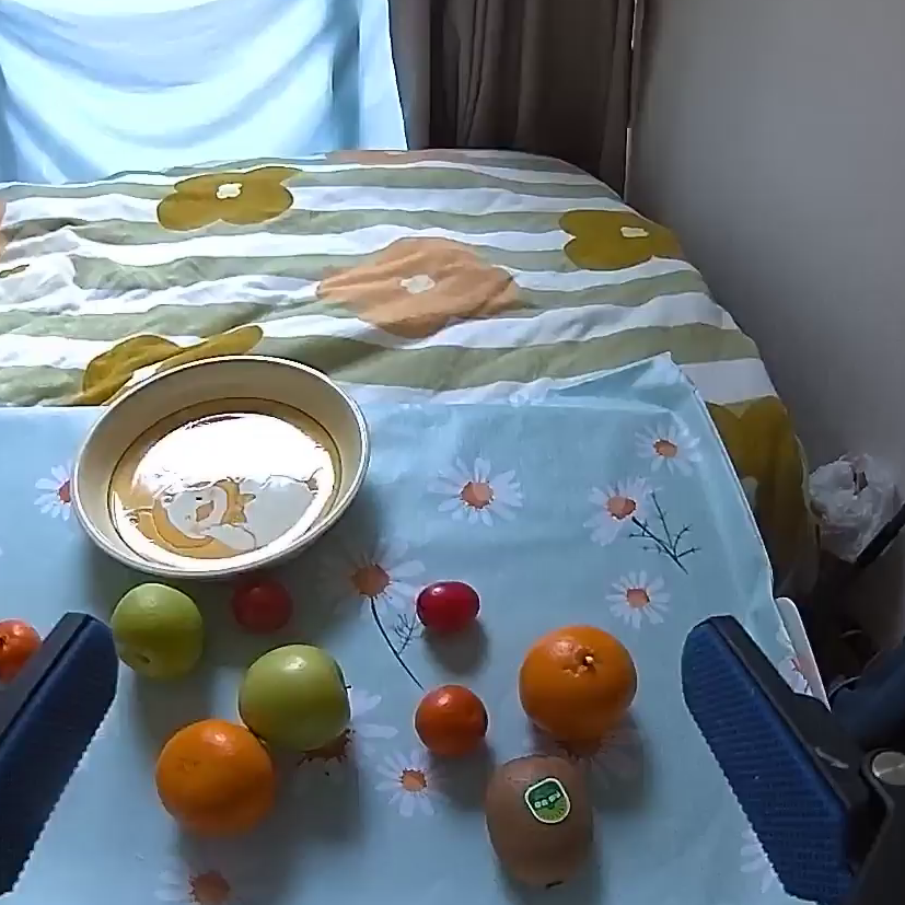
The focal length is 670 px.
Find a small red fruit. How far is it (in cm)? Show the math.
Position in the image: (449, 606)
Edges: (416, 611), (481, 605)
Span in pixels = √((481 - 416)² + (611 - 605)²) = 65 px
Physical span ≈ 3.6 cm
Distance from the camera = focal length · physical span / span in pixels = 670 · 3.6 / 65 = 37.1 cm
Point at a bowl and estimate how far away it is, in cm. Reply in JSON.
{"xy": [221, 486], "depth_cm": 44.3}
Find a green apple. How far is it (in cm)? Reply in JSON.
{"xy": [292, 696], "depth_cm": 29.3}
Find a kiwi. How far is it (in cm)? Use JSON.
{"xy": [538, 820], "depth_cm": 25.5}
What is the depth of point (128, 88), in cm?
141.8
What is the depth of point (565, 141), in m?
1.484
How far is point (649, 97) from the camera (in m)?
1.291
